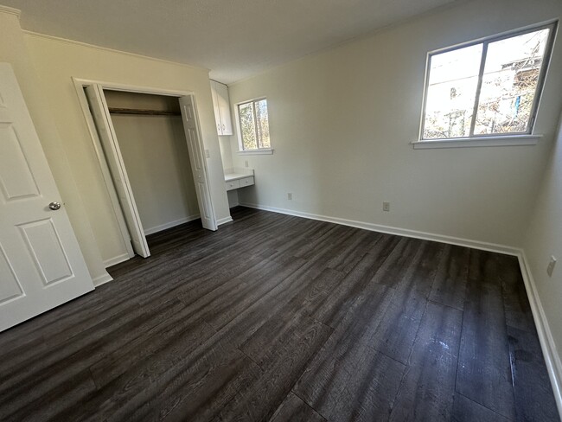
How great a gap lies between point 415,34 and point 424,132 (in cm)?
108

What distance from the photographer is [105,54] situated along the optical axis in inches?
103

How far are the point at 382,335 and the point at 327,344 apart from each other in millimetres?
408

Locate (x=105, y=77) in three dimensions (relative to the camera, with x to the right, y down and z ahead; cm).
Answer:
(-207, -158, 265)

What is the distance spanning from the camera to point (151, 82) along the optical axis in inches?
119

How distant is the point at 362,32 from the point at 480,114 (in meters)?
1.66

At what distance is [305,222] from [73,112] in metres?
3.34

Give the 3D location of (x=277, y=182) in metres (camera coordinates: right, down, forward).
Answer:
(-0.08, -0.55, 4.40)

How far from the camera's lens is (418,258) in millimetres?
2516

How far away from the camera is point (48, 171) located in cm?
204

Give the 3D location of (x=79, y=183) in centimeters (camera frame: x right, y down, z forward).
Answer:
(-233, -31, 258)

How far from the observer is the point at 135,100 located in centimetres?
352

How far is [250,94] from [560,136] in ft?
13.4

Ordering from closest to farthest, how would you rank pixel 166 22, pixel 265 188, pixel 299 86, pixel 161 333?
1. pixel 161 333
2. pixel 166 22
3. pixel 299 86
4. pixel 265 188

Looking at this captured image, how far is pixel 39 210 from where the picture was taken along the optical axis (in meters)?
2.01

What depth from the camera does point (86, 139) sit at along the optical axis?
101 inches

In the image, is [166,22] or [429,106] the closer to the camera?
[166,22]

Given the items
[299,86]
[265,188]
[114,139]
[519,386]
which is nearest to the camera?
[519,386]

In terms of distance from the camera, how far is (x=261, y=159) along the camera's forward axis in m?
4.51

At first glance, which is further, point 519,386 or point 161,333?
point 161,333

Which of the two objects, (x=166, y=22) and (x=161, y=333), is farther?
(x=166, y=22)

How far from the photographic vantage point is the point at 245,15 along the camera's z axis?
219 centimetres

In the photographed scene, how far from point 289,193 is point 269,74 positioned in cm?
209
